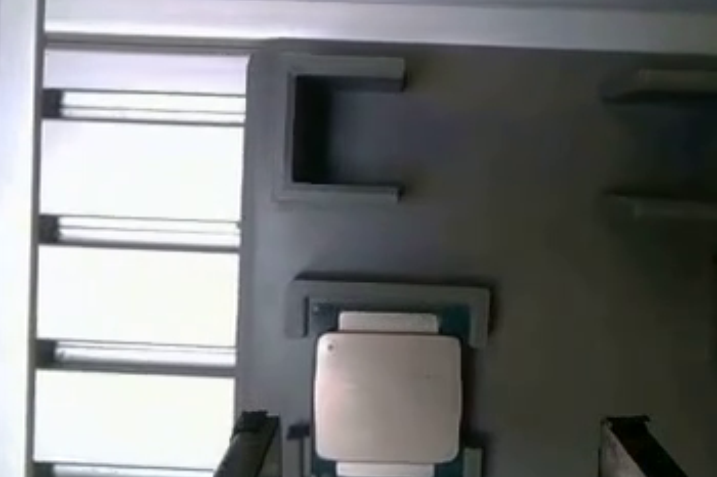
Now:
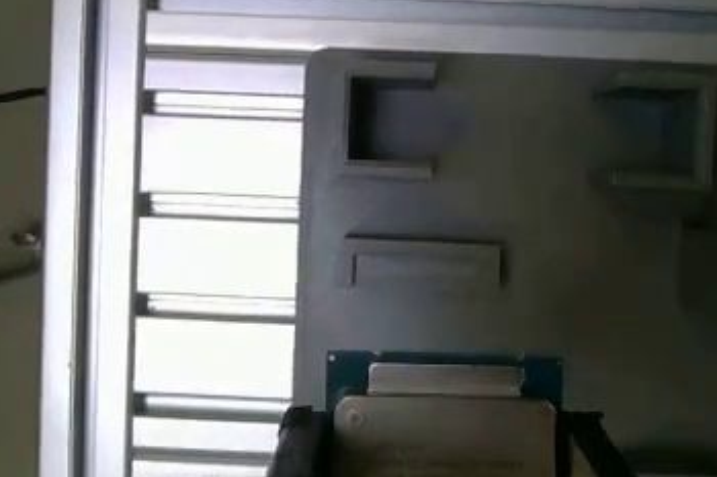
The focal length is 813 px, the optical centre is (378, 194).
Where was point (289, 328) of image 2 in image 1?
[228, 381]
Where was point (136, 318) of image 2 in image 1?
[37, 369]
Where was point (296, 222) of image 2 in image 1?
[236, 251]
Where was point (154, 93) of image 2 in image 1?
[59, 92]
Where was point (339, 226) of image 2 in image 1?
[286, 263]
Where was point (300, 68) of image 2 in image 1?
[239, 61]
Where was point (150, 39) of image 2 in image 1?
[52, 27]
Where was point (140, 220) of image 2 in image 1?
[41, 250]
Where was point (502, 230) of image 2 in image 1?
[490, 269]
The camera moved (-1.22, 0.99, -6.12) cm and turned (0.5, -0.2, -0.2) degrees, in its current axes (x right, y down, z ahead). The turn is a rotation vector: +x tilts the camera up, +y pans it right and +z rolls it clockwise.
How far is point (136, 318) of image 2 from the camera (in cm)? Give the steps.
In image 1: (37, 369)
Lens distortion: small
Corrected for the turn = (37, 369) rotated by (-0.5, 0.2, 0.2) degrees = (39, 375)
Shift in x = 39 − 136 = -97 px
Pixels from centre = 39 − 378 = -339 px
Depth = (focal length × move right − pixels from centre × move ahead) / shift = (813 × (-1.22) − (-339) × (-6.12)) / (-97) = (-991.86 − 2074.68) / (-97) = -3066.54 / (-97) = 31.6 cm
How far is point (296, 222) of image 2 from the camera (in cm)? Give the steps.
In image 1: (236, 251)
Lens distortion: small
Corrected for the turn = (236, 251) rotated by (-0.5, 0.2, 0.2) degrees = (239, 258)
Shift in x = 239 − 296 = -57 px
Pixels from centre = 239 − 378 = -139 px
Depth = (focal length × move right − pixels from centre × move ahead) / shift = (813 × (-1.22) − (-139) × (-6.12)) / (-57) = (-991.86 − 850.68) / (-57) = -1842.54 / (-57) = 32.3 cm
